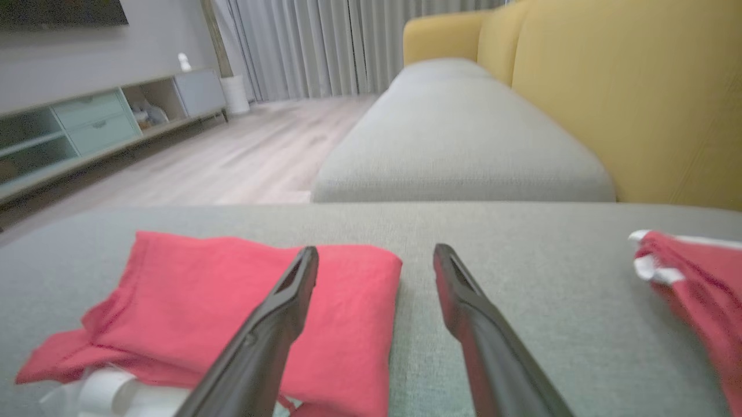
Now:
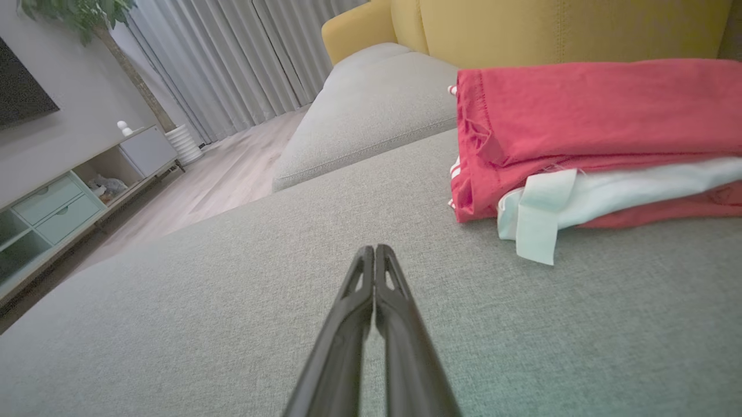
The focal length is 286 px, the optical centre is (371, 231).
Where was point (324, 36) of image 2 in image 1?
[406, 34]
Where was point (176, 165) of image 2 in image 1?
[221, 113]
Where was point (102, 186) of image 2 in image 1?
[144, 111]
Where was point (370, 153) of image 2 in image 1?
[433, 187]
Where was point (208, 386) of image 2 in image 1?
out of view
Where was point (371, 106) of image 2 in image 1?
[447, 133]
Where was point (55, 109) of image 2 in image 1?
[125, 22]
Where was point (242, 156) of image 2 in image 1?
[287, 125]
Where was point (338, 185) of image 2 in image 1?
[405, 238]
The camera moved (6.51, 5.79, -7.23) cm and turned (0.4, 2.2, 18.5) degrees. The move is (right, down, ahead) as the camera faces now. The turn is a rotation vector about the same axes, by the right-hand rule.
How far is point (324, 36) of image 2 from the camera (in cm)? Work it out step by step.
Match in image 1: (406, 34)
Lens distortion: small
Without the rotation = (406, 34) rotated by (-0.4, -2.2, -18.5) degrees = (331, 38)
Disparity in x = 331 − 324 = 7 px, too small to triangulate
Estimated depth ≈ 243.4 cm
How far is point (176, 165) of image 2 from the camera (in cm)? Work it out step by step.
Match in image 1: (221, 113)
Lens distortion: small
Without the rotation = (221, 113) rotated by (-0.4, -2.2, -18.5) degrees = (177, 169)
Disparity in y = 169 − 165 = 4 px, too small to triangulate
Estimated depth ≈ 301.0 cm
